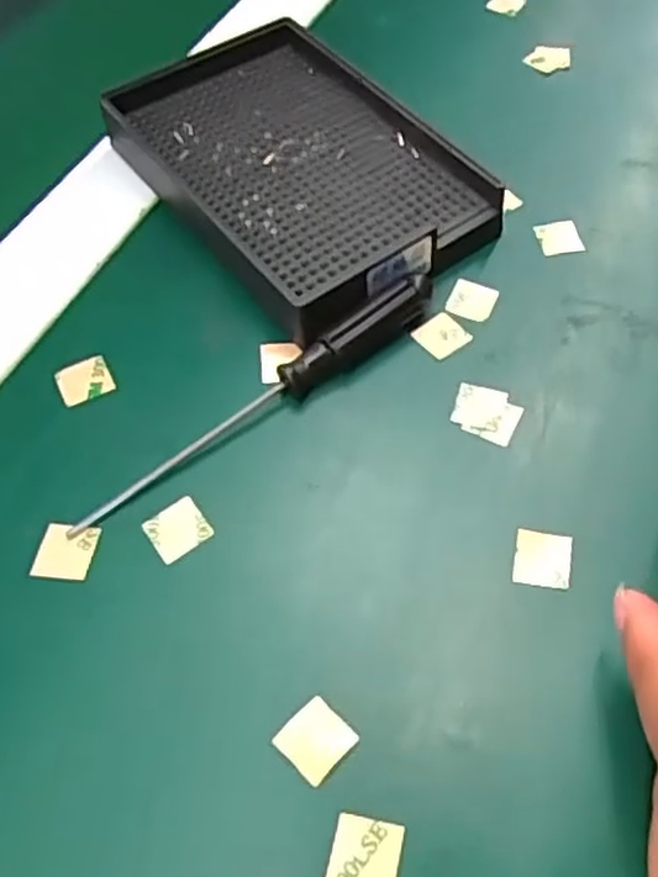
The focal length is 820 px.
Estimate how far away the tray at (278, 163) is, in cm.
30.6
